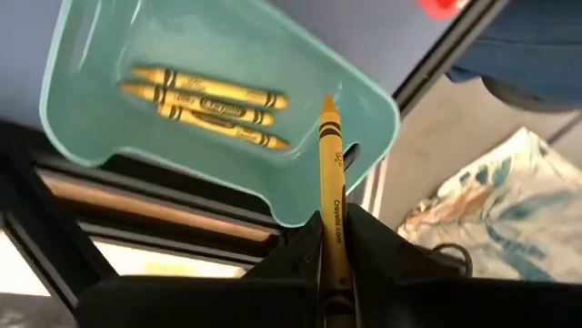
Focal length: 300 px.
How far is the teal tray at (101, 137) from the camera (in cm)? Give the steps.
Physical span ≈ 16.0 cm
Edge pixels: (51, 45), (390, 148)
Apparent span = √((390 - 51)² + (148 - 45)²) = 354 px
Depth = focal length × physical span / apparent span = 300 × 16.0 / 354 = 13.6 cm
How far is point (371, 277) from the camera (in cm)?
6.5
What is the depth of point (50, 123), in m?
0.11
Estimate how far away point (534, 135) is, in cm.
151.4
